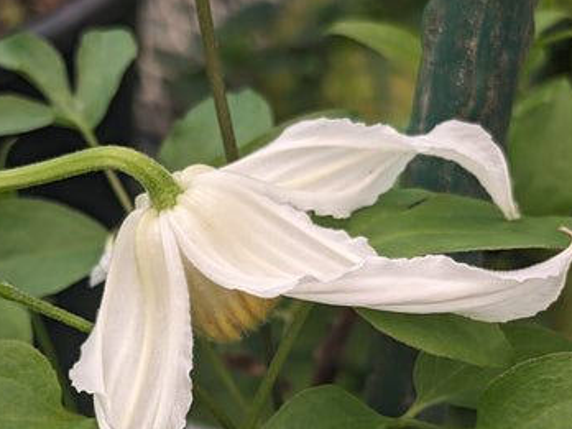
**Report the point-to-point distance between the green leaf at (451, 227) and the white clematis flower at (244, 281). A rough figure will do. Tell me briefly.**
Roughly 0.03 meters.

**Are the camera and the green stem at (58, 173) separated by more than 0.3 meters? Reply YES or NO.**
NO

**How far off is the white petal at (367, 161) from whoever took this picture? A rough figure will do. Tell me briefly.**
That's 0.23 meters.

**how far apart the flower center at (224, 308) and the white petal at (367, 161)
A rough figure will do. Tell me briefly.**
roughly 0.03 meters

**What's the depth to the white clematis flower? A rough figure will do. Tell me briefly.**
0.21 meters, roughly.

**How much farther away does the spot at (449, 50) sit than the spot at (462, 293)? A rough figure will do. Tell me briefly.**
Just about 0.04 meters.

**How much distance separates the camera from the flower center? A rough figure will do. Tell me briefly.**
That's 0.22 meters.

